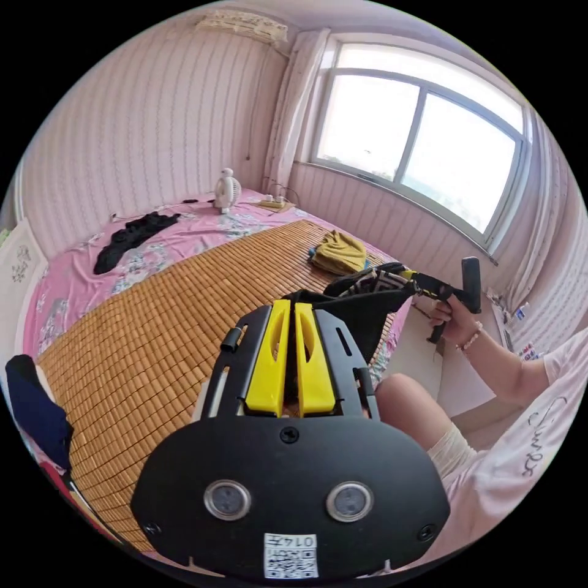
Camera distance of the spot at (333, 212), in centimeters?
175.4 centimeters from the camera.
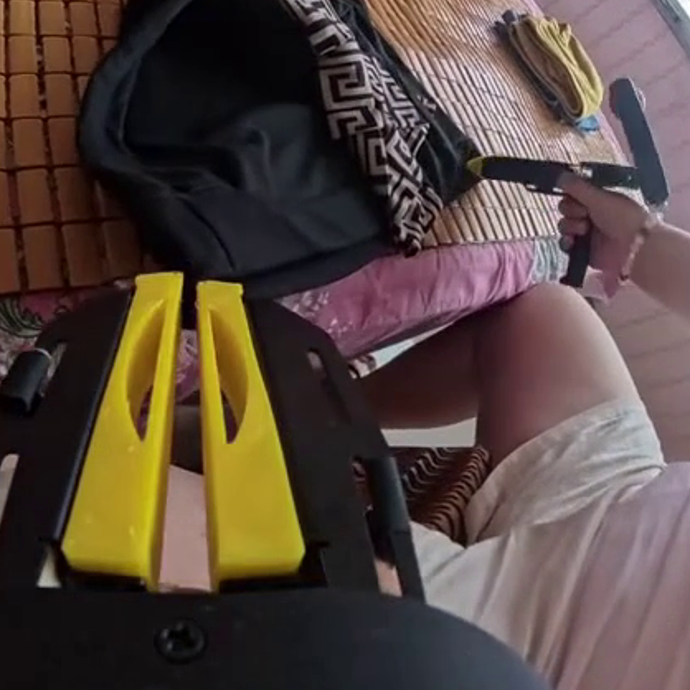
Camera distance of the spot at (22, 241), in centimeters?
22.7 centimeters from the camera.
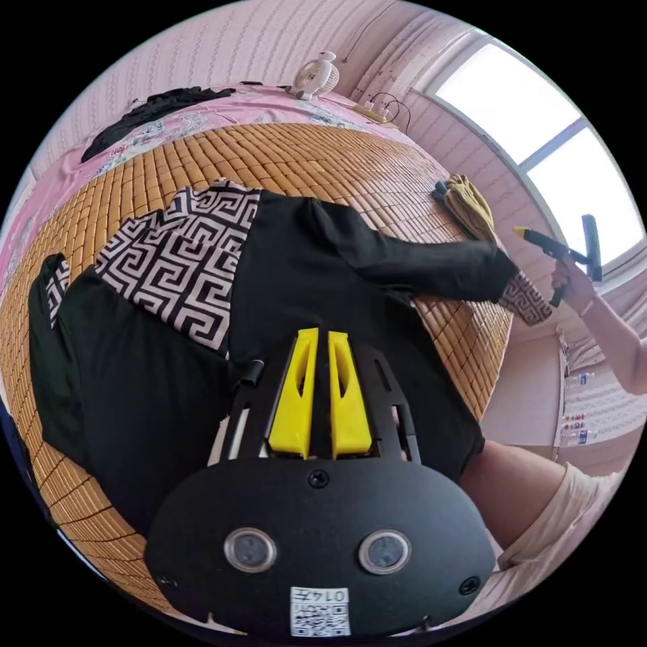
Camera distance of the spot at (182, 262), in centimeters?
16.4 centimeters from the camera.
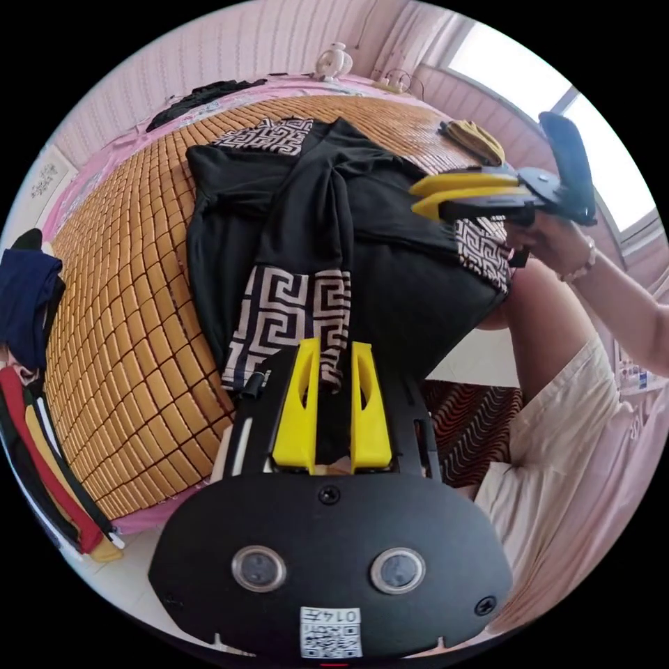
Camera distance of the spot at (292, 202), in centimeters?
21.0 centimeters from the camera.
